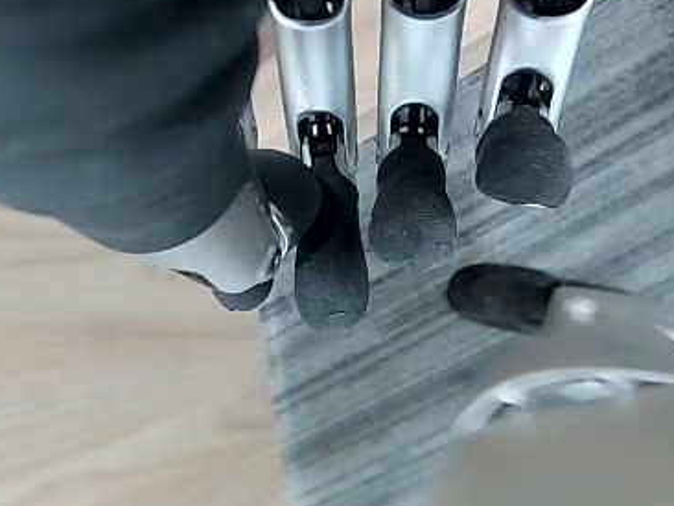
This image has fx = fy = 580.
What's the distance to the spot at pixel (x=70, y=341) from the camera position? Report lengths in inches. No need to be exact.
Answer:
Approx. 14 in.
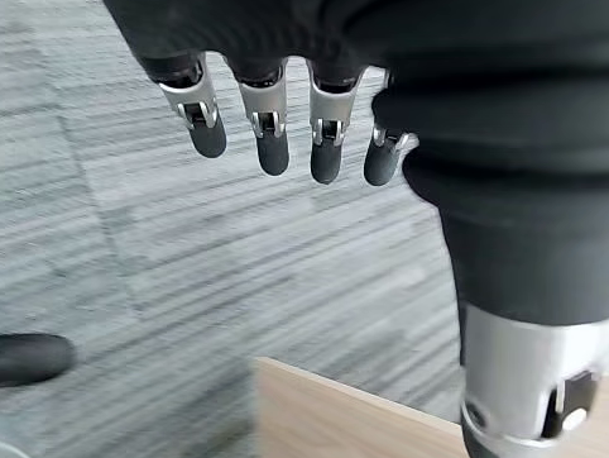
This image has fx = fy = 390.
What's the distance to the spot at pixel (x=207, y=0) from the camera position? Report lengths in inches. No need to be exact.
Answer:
Approx. 3 in.
